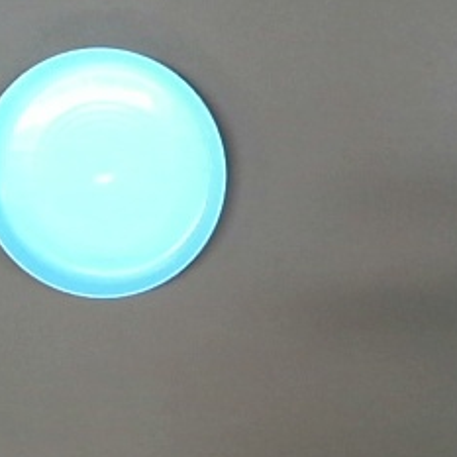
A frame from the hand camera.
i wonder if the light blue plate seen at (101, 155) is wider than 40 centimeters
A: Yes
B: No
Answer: B: No
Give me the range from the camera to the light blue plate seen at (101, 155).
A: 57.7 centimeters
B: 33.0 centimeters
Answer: A: 57.7 centimeters
